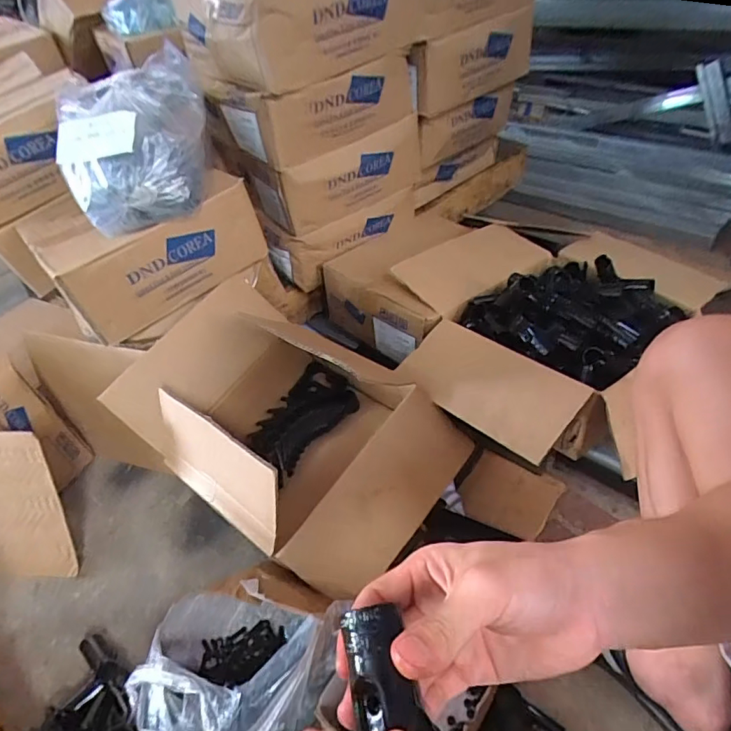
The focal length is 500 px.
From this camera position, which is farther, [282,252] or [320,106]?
[282,252]

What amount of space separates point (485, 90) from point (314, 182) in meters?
0.42

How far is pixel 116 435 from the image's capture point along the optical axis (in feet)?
3.34

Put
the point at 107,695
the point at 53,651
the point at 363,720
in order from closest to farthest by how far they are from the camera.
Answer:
the point at 363,720 → the point at 107,695 → the point at 53,651

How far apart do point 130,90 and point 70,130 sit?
124 mm

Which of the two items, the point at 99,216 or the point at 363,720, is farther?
the point at 99,216

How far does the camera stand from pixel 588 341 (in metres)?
0.74

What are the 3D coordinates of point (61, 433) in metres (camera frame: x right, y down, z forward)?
(-0.556, 0.124, 0.915)

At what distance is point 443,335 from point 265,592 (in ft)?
1.49

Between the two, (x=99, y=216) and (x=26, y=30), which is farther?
(x=26, y=30)

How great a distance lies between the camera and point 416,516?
2.344 feet

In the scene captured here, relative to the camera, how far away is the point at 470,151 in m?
1.16

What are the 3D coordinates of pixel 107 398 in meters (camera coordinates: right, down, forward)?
(-0.404, 0.051, 0.785)

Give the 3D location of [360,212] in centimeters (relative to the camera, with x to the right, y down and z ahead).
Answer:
(-1.0, -30.7, 100.2)

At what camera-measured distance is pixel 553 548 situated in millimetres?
277

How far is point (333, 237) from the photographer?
40.09 inches

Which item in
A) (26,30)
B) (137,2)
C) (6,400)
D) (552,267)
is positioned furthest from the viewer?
(26,30)

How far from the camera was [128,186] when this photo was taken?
72.3 centimetres

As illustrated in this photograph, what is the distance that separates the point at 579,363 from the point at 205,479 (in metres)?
0.57

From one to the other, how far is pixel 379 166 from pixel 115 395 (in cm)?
65.0

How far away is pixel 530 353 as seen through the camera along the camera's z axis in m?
0.75

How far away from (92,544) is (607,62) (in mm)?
2258

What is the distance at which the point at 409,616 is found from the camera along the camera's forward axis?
28.5 cm
